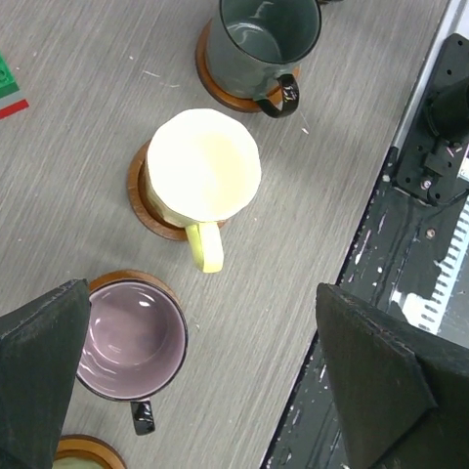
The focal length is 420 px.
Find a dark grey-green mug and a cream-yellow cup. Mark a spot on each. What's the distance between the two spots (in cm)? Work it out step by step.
Dark grey-green mug: pixel (264, 34), depth ≈ 43.3 cm
Cream-yellow cup: pixel (200, 176), depth ≈ 30.2 cm
Difference in the image plane ≈ 17.7 cm
Depth difference = 43.3 − 30.2 = 13.1 cm
Straight-line distance = √(difference in the image plane² + depth difference²) = √(17.7² + 13.1²) = 22.0 cm
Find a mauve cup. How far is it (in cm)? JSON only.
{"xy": [134, 349], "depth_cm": 37.6}
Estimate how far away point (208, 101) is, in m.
0.434
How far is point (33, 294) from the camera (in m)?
0.390
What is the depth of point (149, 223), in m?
0.404
